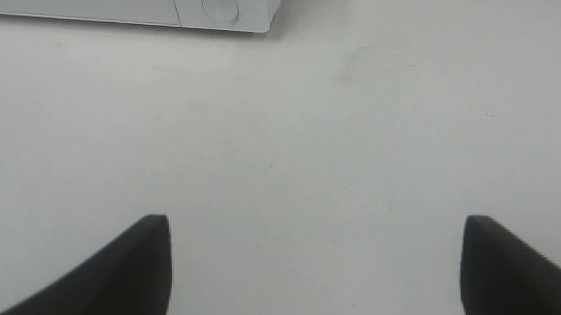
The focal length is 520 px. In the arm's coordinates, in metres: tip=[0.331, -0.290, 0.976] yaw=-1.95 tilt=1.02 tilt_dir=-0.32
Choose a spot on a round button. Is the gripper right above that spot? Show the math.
Round button: pixel (222, 8)
Going straight down, the gripper lands: below the image
Offset right in the image ≈ -0.106 m
Offset up in the image ≈ 0.346 m
Image right, in the arm's axes = (cos(yaw), sin(yaw)) = (cos(-1.95), sin(-1.95)) = (-0.370, -0.929)
Image up, in the arm's axes = (-sin(yaw), cos(yaw)) = (0.929, -0.370)
Move = offset right × image right + offset up × image up = -0.106 × (-0.370, -0.929) + 0.346 × (0.929, -0.370) = (0.361, -0.030) m
New position = tip + move = (0.331, -0.290) + (0.361, -0.030) = (0.692, -0.320) m
Length of the move = √(0.361² + (-0.030)²) = 0.362 m
Lined up (within 0.02 m)? 0.362 ≥ 0.02, so no
